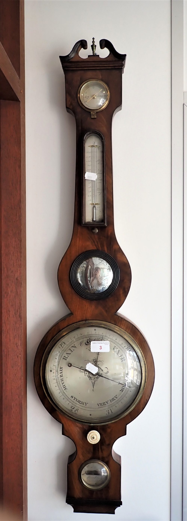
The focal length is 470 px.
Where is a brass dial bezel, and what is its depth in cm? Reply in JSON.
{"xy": [107, 327], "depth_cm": 93.4}
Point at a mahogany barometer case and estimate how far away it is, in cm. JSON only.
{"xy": [92, 294], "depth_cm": 93.7}
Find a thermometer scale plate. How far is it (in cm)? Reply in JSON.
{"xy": [91, 185], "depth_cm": 93.4}
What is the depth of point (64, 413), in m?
0.939
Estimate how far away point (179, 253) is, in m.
0.988
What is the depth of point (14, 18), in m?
0.953
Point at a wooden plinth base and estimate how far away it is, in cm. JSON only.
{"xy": [93, 506], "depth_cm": 94.2}
